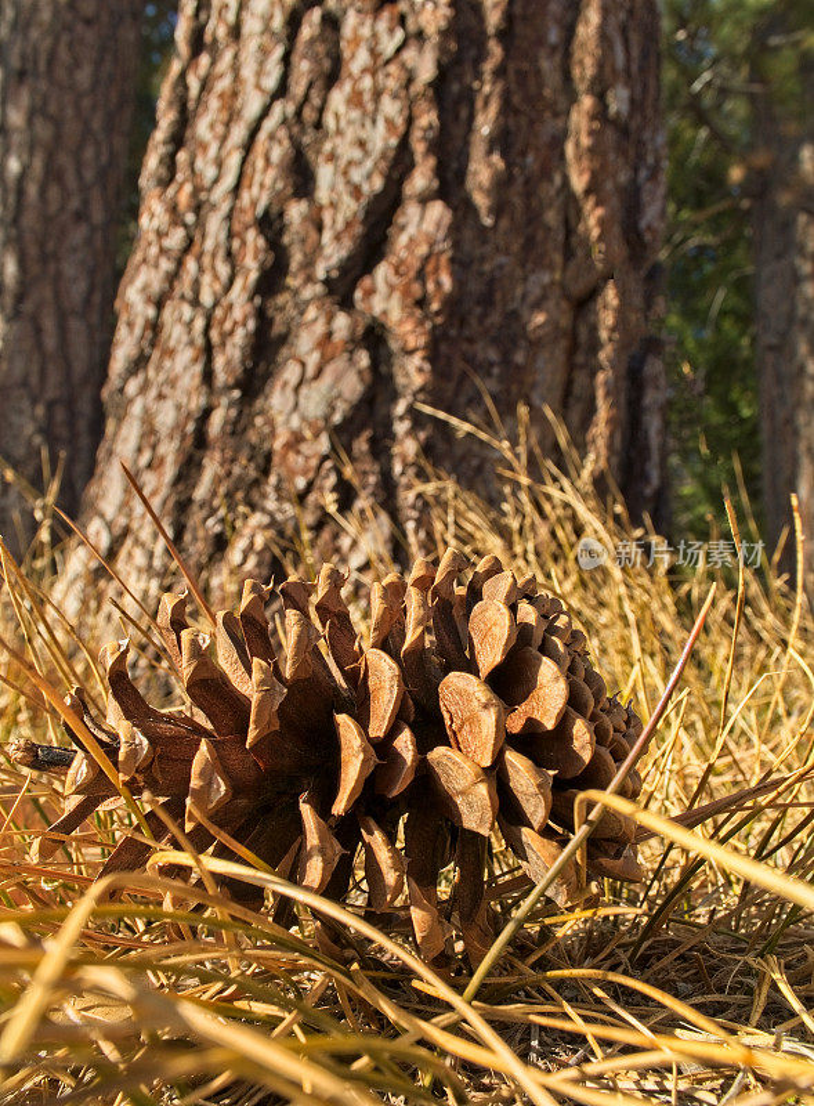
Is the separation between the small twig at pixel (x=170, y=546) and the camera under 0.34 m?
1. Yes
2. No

1

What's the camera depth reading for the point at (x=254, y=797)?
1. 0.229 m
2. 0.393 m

1

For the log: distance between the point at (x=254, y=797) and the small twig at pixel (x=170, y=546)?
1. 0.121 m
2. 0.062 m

2

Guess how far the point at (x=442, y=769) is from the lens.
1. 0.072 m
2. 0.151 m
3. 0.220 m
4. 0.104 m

3

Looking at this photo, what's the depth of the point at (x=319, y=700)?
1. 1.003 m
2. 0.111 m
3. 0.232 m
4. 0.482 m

3

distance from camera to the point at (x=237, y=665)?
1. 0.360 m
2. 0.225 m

2

